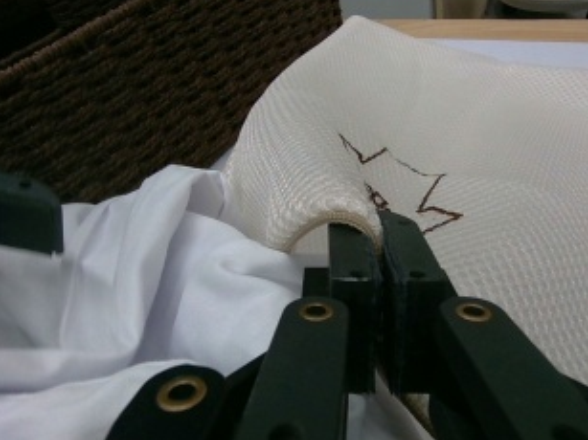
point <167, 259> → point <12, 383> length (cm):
5.1
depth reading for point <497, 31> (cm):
38.9
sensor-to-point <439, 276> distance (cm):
7.6
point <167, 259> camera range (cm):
14.2
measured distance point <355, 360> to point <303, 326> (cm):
1.9
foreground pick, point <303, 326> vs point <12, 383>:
point <303, 326>
